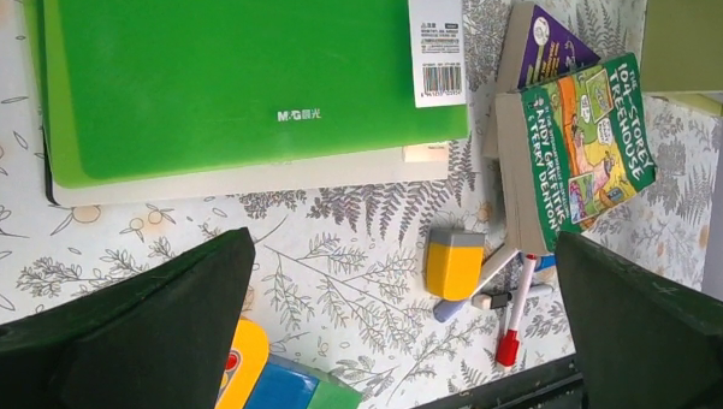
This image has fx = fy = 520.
Between the spot at (x=529, y=395) and the spot at (x=569, y=193), the nearer to the camera turns out to be the spot at (x=569, y=193).
Along the camera's viewing axis, the spot at (x=271, y=205) is 12.1 inches out.
distance from the spot at (x=569, y=193) to the spot at (x=271, y=205) is roughly 9.8 inches
Going straight from the spot at (x=325, y=126) to the spot at (x=262, y=75) covers 1.8 inches.
Between the spot at (x=529, y=395) and the spot at (x=683, y=247), the distance is 15.2 inches.
Of the spot at (x=683, y=247) and the spot at (x=325, y=126), the lower depth value goes to the spot at (x=325, y=126).
The depth of the spot at (x=410, y=233) is 14.9 inches.
Measured from the camera, the spot at (x=262, y=75) is 10.8 inches away.
